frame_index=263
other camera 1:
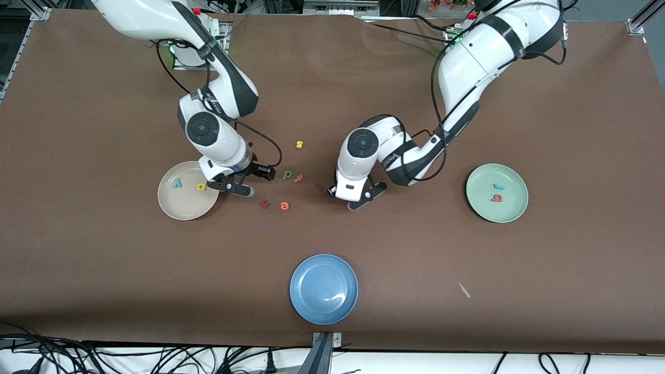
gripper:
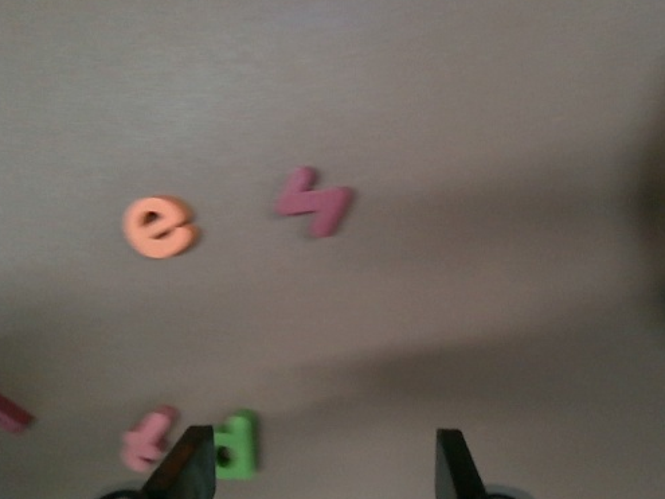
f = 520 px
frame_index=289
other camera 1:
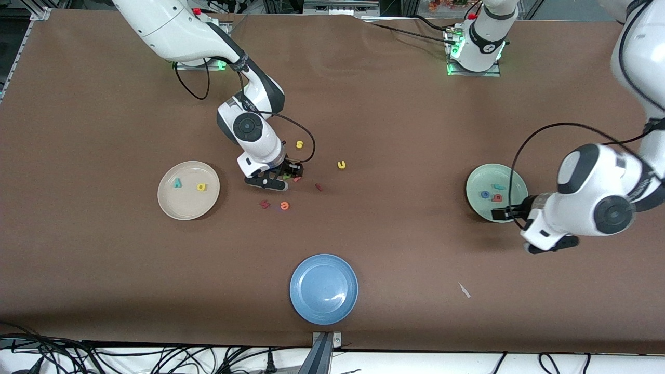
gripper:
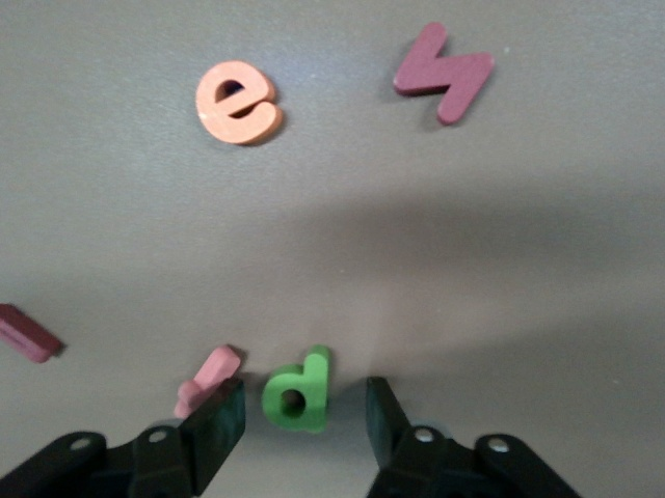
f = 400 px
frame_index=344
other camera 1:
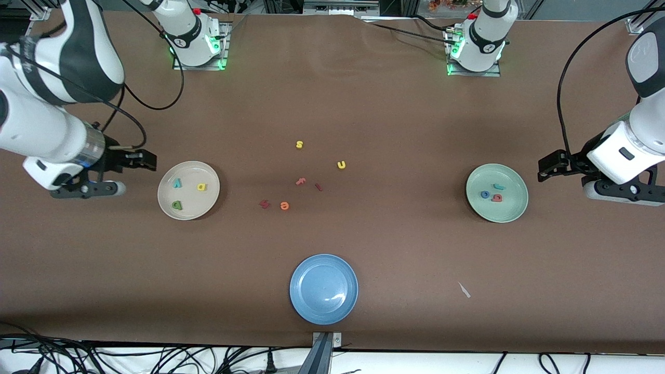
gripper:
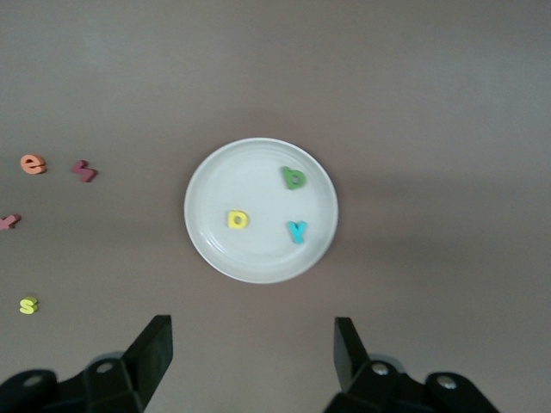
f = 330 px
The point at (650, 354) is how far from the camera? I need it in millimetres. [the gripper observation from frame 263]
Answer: 207 millimeters
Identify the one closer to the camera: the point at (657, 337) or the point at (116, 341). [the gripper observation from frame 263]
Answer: the point at (657, 337)
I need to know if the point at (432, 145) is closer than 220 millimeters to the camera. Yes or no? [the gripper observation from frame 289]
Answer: yes
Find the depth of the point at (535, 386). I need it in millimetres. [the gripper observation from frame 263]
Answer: 218 millimeters
